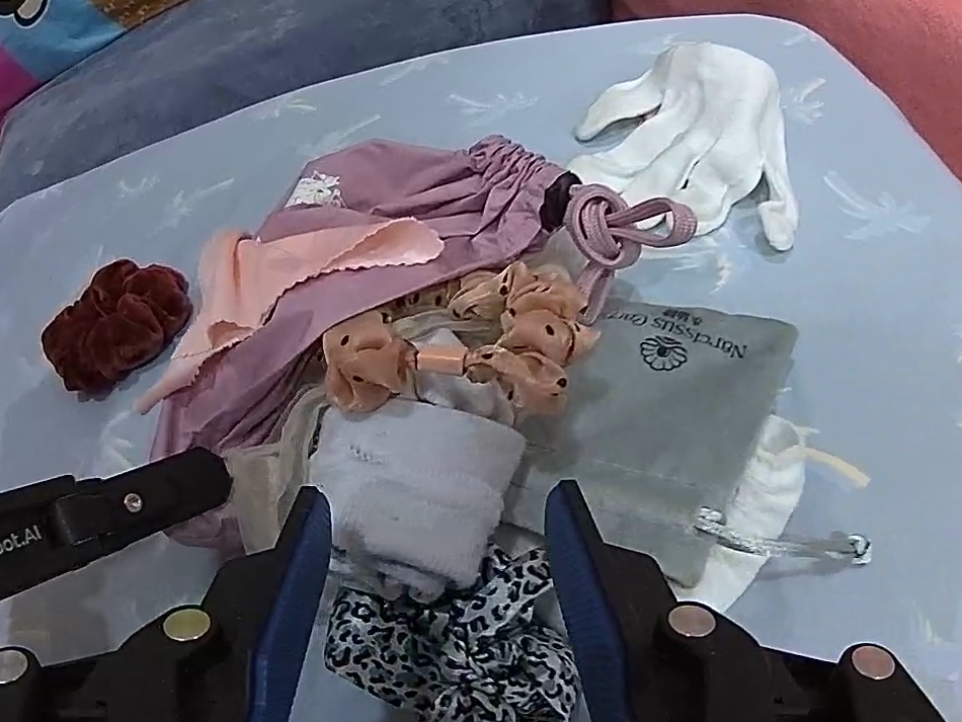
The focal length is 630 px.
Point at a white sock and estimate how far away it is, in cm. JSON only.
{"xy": [427, 482], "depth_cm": 13.7}
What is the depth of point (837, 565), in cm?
13.9
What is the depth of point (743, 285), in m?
0.206
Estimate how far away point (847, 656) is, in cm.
6.6
